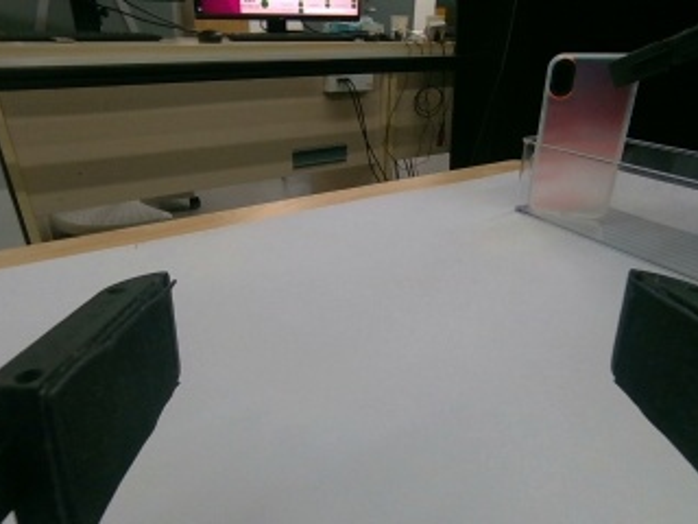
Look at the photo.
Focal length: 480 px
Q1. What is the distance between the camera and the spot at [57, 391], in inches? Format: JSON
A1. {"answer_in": 2.4}

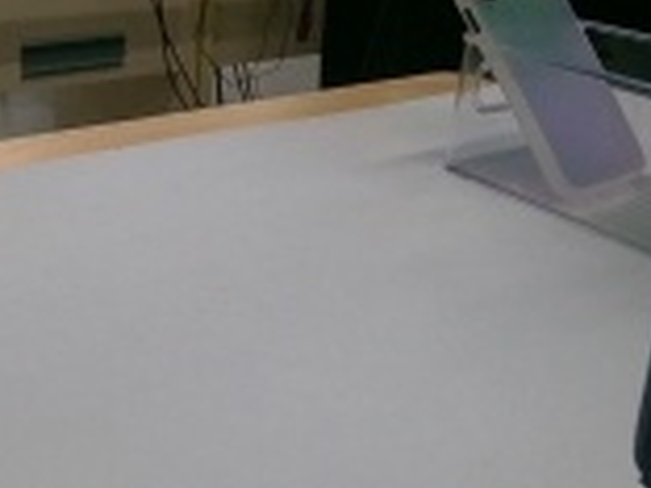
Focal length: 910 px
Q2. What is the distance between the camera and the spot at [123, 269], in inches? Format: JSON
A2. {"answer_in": 14.4}

